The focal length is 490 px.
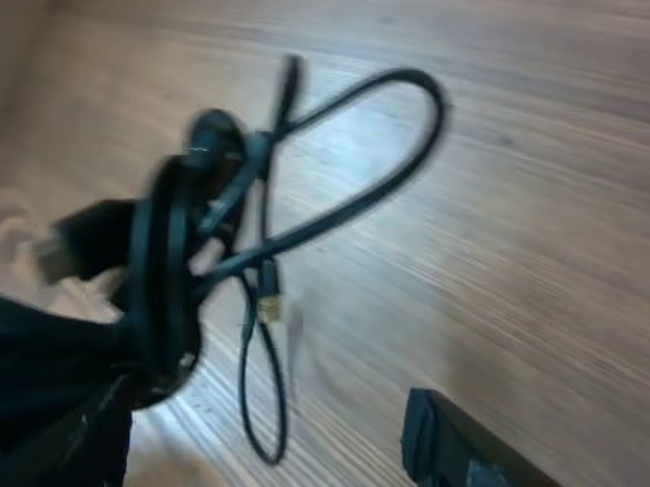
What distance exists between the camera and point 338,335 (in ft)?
1.314

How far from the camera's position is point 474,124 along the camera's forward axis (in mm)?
378

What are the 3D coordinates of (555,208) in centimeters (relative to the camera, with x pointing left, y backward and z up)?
(-15.2, -34.2, 2.3)

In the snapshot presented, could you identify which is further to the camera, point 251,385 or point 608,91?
point 251,385

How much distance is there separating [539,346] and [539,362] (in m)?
0.011

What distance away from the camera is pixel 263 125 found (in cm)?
47.6

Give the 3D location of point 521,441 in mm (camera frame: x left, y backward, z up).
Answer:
(-124, -328, -126)

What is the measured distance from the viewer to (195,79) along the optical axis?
0.534 m

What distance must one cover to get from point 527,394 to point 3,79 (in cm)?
83.7

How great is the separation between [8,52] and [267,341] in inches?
26.10

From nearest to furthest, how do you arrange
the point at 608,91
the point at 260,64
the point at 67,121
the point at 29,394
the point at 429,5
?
the point at 29,394, the point at 608,91, the point at 429,5, the point at 260,64, the point at 67,121

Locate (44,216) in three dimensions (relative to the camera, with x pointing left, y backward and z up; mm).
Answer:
(387, -635, 37)

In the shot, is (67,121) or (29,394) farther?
(67,121)

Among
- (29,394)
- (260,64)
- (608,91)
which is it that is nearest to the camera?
(29,394)

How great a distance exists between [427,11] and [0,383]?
1.326ft

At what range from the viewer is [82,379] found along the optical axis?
0.505 feet

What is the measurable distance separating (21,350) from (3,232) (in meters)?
0.655

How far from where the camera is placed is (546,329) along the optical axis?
0.333 meters

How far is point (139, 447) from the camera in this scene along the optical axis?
0.483 metres

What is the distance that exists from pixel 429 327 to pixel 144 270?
25.6 cm

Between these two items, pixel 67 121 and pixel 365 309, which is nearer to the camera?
pixel 365 309

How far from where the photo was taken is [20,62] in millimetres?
734

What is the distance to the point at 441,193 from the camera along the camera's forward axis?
1.249 ft
